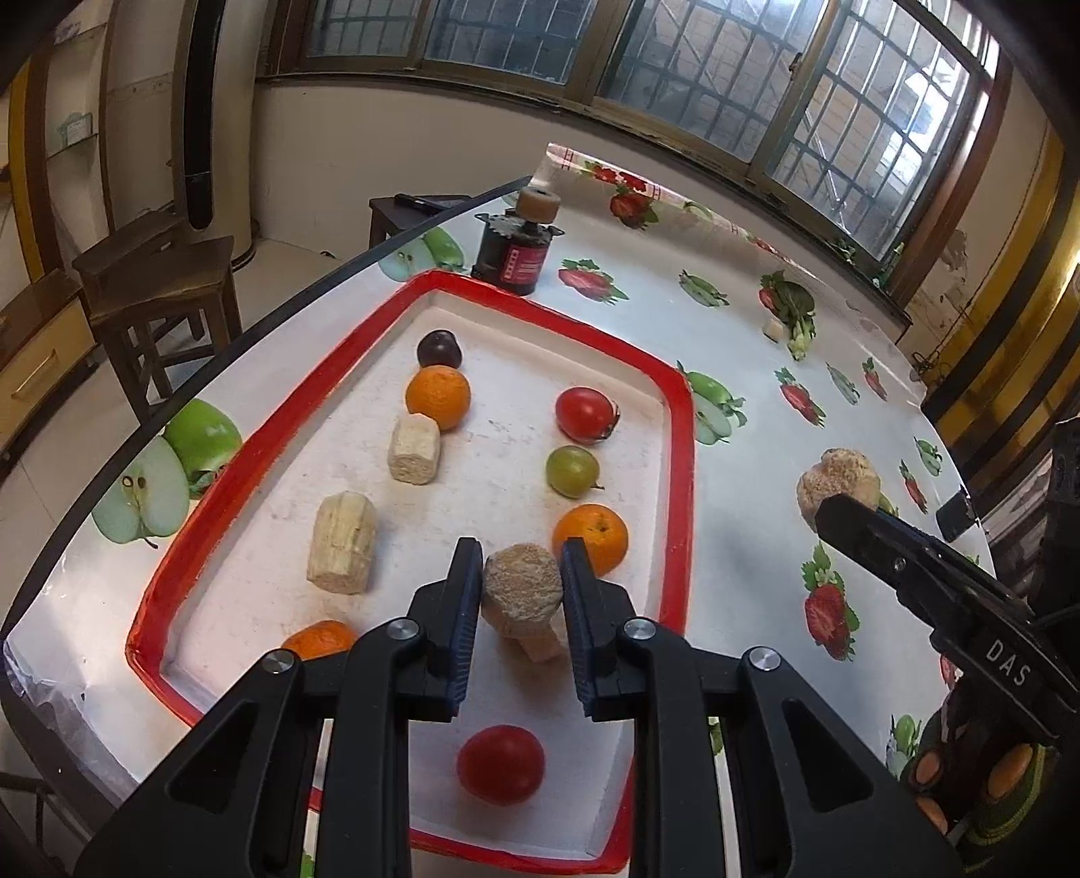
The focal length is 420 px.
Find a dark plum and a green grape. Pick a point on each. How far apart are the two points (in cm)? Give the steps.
Dark plum: at (439, 349), depth ≈ 23.7 cm
Green grape: at (572, 471), depth ≈ 20.9 cm
Difference across the image ≈ 10.1 cm
Depth difference = 23.7 - 20.9 = 2.8 cm
Straight-line distance = sqrt(difference across the image^2 + depth difference^2) = sqrt(10.1^2 + 2.8^2) = 10.5 cm
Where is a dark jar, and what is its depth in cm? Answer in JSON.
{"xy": [514, 253], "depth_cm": 30.8}
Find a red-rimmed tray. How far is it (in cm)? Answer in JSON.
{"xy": [678, 432], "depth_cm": 26.0}
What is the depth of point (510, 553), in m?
0.116
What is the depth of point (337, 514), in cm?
15.1
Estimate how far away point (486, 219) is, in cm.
30.7
